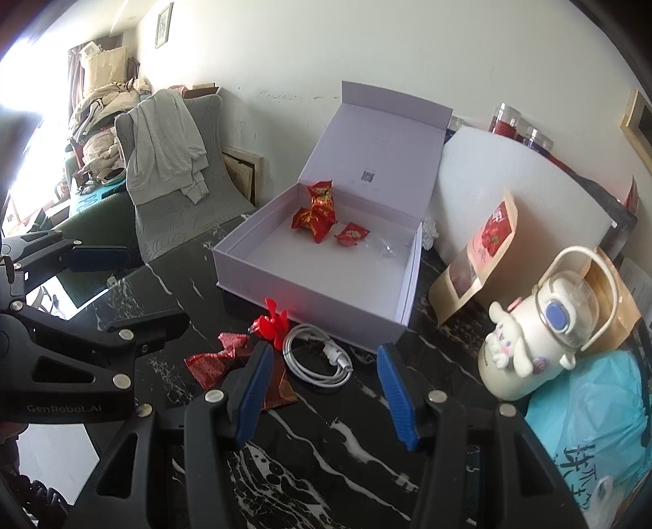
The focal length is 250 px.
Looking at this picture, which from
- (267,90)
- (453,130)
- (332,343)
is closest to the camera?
(332,343)

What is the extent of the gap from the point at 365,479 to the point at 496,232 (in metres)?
0.28

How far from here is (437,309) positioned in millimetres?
311

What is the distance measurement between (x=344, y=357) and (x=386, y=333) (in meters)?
0.05

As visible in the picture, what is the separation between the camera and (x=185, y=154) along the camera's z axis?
729mm

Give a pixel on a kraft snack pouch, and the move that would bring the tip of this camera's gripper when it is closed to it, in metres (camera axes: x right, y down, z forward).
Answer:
[481,248], offset (0.175, -0.074, 0.111)

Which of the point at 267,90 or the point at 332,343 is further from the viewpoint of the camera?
the point at 267,90

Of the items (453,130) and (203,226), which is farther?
(203,226)

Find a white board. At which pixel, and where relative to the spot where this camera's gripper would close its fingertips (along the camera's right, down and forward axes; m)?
(517, 179), offset (0.266, -0.178, 0.118)

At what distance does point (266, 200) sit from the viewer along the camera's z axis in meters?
1.00

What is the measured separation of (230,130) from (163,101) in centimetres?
37.2

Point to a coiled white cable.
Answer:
[313, 358]

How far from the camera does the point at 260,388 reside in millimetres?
91

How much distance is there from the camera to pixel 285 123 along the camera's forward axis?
738 millimetres

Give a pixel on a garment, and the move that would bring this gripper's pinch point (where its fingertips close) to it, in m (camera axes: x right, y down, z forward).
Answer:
(171,154), offset (-0.548, -0.491, 0.559)

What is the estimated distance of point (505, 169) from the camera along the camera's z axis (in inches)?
10.36

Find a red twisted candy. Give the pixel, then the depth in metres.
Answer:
(271, 323), 0.239 metres

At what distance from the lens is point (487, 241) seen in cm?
23.0

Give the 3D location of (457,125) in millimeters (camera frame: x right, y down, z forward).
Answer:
(284, -333, 399)

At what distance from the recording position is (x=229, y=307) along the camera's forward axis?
27.9cm

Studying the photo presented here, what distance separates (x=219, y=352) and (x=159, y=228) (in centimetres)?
73.5

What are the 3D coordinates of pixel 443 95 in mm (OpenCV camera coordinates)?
(275, -432, 410)

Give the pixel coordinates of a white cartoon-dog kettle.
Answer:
(538,337)
